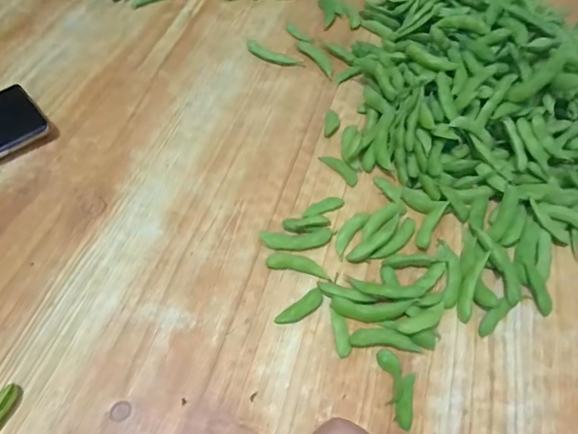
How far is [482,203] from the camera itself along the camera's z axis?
358 mm

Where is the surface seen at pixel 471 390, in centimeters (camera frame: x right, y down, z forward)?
(12.2, 11.6, 28.9)

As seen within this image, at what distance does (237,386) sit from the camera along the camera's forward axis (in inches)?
11.28

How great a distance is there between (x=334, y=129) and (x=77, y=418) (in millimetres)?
309

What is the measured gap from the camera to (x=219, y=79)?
1.479 ft

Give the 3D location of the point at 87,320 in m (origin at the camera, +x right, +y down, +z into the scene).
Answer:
(-0.144, 0.074, 0.308)

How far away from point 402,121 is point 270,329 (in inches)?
8.37

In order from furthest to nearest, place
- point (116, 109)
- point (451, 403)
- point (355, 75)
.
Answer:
point (355, 75) → point (116, 109) → point (451, 403)

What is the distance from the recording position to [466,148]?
0.385 metres

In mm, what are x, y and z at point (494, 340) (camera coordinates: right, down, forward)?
(147, 88, 308)

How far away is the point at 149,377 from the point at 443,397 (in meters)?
0.195

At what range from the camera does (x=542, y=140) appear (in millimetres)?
375

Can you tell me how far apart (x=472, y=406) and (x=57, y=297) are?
299 millimetres

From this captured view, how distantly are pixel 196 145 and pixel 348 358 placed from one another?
0.763 feet

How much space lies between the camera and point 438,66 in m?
0.414

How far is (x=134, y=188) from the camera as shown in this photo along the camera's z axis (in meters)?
0.372

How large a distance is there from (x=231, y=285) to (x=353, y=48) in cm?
30.0

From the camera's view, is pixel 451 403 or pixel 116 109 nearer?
pixel 451 403

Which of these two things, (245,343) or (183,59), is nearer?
(245,343)

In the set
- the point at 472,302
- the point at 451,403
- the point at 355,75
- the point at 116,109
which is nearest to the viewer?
the point at 451,403

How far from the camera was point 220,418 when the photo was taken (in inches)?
10.84

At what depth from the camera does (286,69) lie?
464 mm
